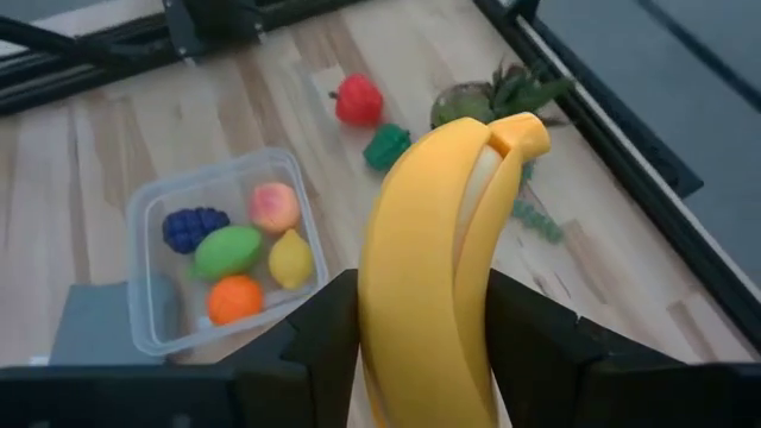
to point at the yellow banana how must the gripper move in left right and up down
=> right: 0.3 cm, then up: 2.8 cm
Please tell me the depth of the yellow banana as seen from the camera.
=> roughly 8.5 cm
